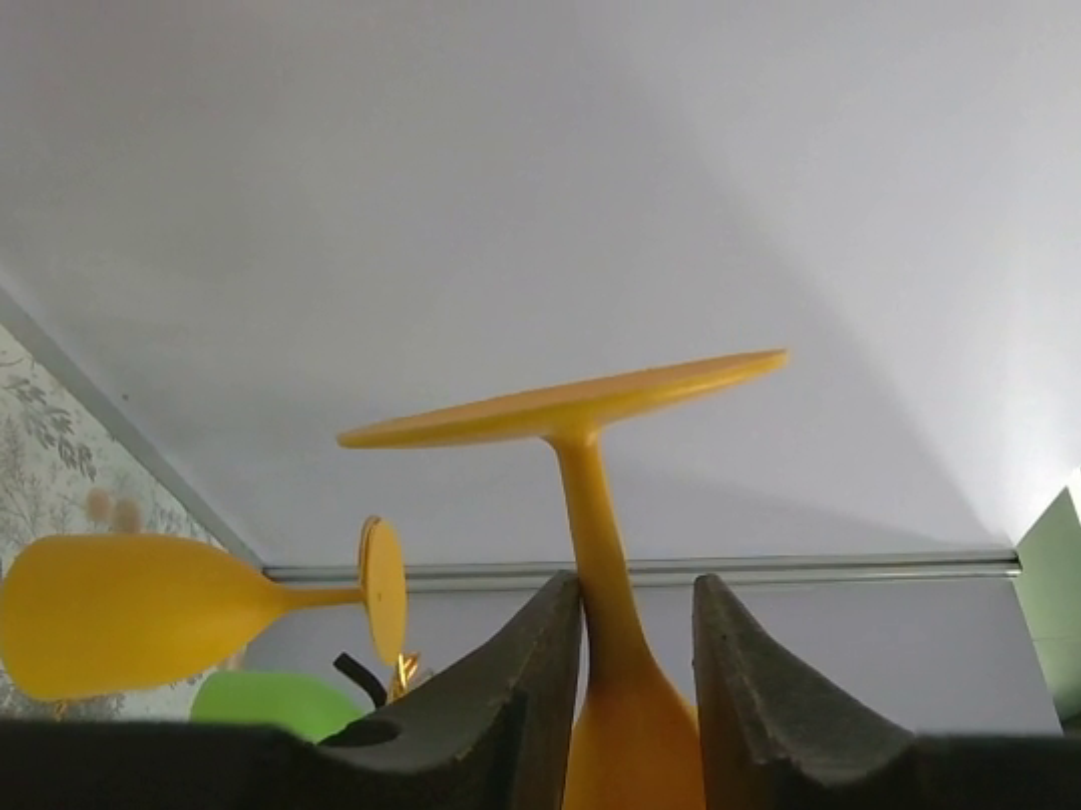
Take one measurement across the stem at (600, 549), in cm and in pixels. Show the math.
Actual span: about 4.4 cm
Opposite edges: (578, 433), (624, 677)
Apparent span = sqrt((624 - 578)^2 + (677 - 433)^2) = 248 px
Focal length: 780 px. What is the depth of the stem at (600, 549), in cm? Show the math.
Depth = focal length * actual span / apparent span = 780 * 4.4 / 248 = 13.8 cm
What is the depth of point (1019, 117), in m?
0.459
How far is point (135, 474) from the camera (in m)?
0.668
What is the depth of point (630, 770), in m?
0.131
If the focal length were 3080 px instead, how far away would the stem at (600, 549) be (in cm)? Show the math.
Depth = focal length * actual span / apparent span = 3080 * 4.4 / 248 = 54.6 cm
